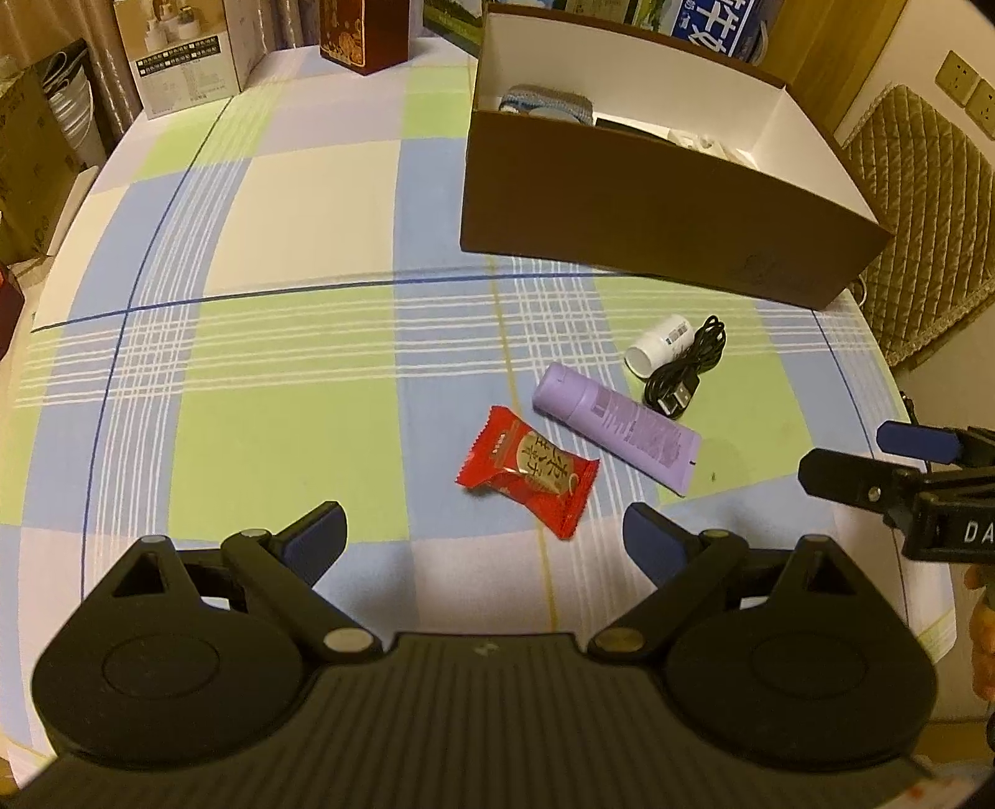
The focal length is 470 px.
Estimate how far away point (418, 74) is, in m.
0.45
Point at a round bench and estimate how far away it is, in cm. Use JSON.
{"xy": [248, 206], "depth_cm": 33.2}
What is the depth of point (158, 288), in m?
0.29
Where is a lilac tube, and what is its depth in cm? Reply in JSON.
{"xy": [613, 427], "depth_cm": 25.4}
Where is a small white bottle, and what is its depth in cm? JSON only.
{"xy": [658, 343], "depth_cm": 27.9}
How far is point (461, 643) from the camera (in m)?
0.06
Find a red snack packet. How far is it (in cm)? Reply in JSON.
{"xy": [529, 476], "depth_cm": 22.7}
